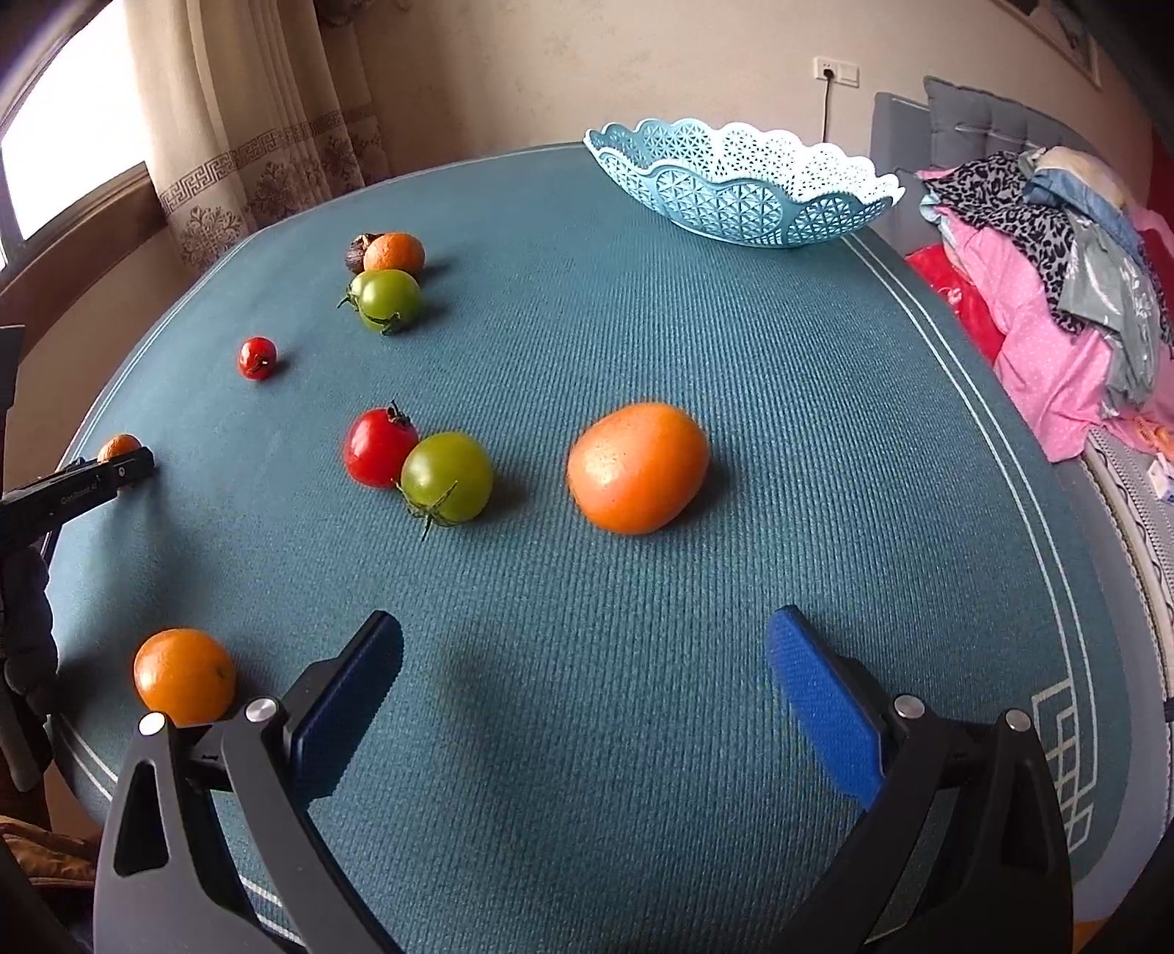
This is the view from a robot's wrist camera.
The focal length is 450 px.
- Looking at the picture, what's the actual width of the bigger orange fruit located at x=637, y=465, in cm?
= 4.0
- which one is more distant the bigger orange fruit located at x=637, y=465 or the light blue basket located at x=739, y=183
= light blue basket
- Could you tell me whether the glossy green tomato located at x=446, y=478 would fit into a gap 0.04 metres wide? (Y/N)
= Y
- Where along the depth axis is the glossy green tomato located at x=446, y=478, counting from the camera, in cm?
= 13.0
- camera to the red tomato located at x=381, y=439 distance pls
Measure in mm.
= 145
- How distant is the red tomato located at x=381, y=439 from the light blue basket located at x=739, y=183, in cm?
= 19.0
